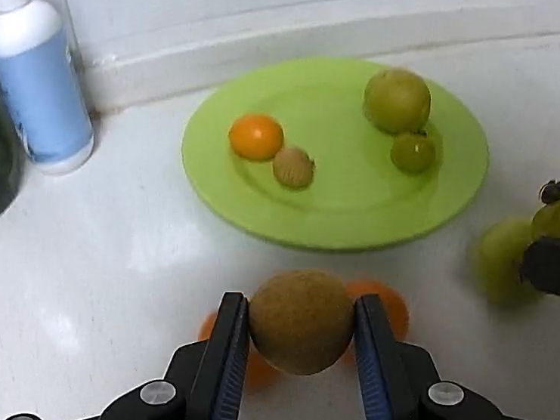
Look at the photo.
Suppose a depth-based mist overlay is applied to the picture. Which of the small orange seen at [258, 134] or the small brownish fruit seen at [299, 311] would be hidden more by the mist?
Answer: the small orange
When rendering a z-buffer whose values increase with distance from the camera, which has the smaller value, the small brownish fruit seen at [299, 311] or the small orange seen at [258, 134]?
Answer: the small brownish fruit
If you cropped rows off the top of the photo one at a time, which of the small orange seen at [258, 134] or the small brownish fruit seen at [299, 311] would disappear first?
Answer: the small orange
